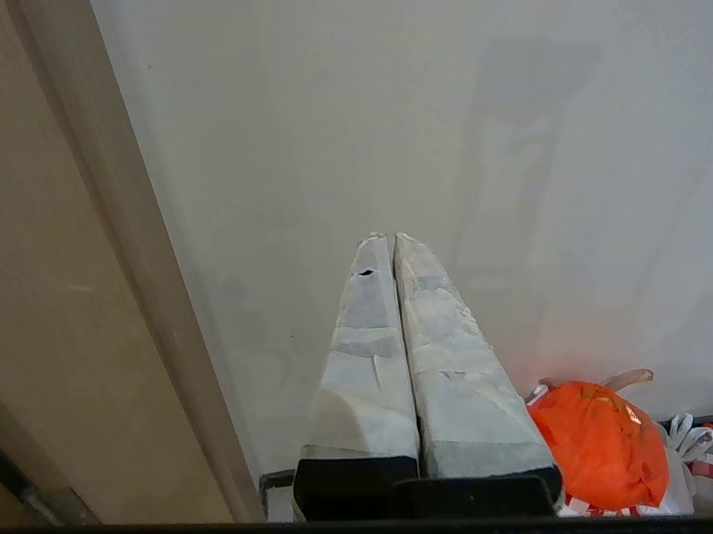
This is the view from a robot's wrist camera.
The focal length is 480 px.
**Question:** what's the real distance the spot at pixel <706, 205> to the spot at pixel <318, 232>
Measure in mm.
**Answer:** 521 mm

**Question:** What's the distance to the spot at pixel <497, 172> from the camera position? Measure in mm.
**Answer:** 580 mm

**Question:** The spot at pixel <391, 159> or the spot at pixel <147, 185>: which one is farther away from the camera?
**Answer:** The spot at pixel <391, 159>

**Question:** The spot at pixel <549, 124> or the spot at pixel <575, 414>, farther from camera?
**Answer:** The spot at pixel <575, 414>

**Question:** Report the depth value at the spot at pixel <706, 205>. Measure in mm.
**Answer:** 650 mm

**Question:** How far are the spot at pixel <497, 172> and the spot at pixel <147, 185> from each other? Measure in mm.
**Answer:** 388 mm

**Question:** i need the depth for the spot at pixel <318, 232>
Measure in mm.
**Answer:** 602 mm

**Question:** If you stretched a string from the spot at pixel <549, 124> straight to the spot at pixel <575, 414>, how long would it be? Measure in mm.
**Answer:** 461 mm

